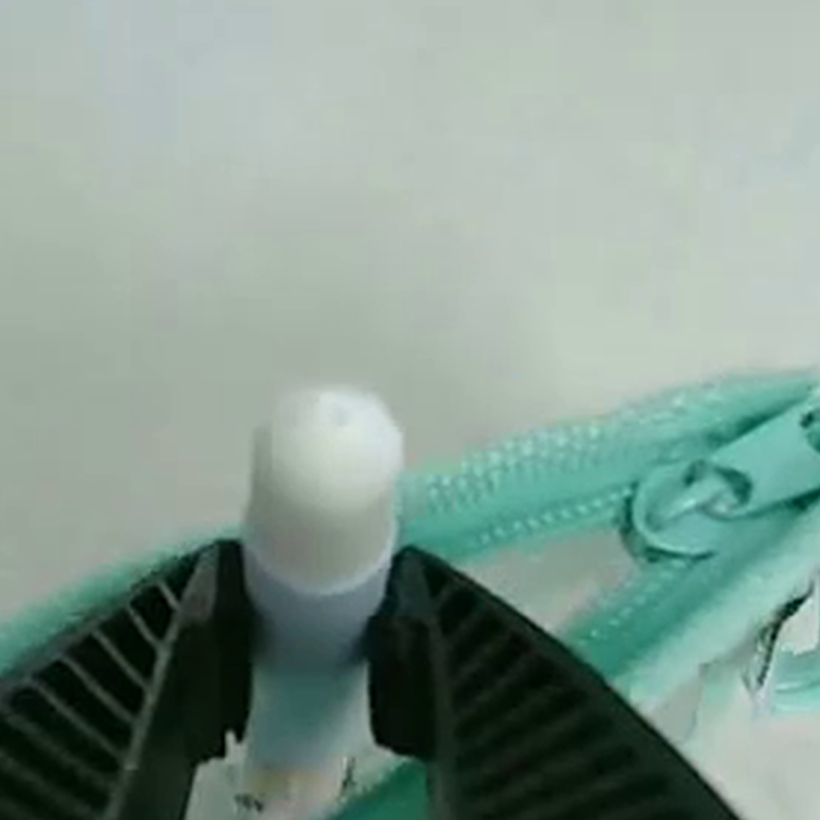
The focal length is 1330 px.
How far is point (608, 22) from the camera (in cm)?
35.6
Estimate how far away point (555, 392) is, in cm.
33.0
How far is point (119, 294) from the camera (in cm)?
35.3
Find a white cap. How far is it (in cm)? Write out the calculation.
Pixel: (327, 478)
Endpoints: (249, 480), (399, 499)
Apparent size = √((399 − 249)² + (499 − 480)²) = 151 px
True size ≈ 1.5 cm
Depth = focal length × true size ÷ apparent size = 1330 × 1.5 ÷ 151 = 13.2 cm
